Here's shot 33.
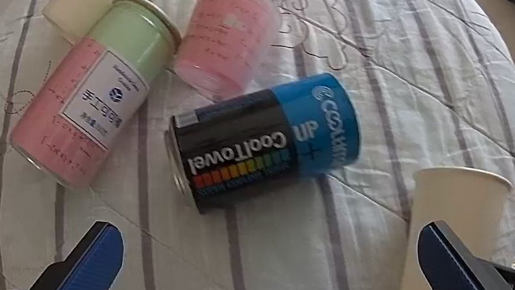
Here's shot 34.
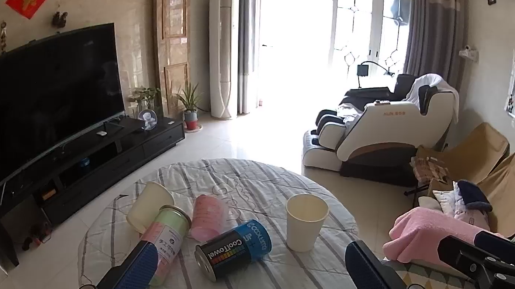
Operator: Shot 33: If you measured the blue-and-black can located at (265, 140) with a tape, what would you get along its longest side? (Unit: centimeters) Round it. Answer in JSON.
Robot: {"result_cm": 11}
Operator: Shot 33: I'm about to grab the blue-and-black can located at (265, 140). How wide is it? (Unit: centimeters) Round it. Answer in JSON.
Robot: {"result_cm": 6}
